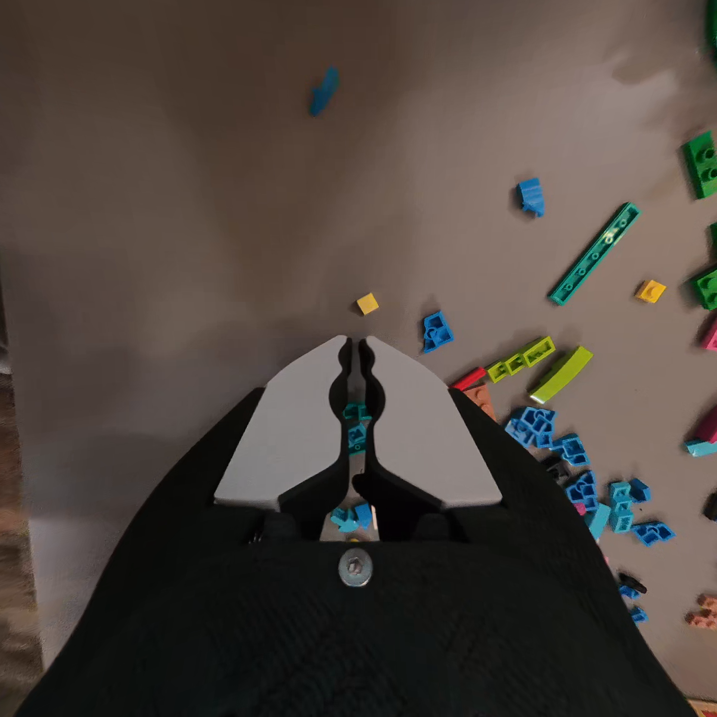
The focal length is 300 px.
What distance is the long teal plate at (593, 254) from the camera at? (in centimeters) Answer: Roughly 13.3 cm.
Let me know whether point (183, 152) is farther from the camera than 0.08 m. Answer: yes
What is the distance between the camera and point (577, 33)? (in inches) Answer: Point (577, 33) sits about 4.5 in away.
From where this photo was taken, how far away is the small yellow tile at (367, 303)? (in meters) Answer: About 0.140 m.
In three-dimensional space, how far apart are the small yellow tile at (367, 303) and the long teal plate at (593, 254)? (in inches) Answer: It comes to 4.0 in.
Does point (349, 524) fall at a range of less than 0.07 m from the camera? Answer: no
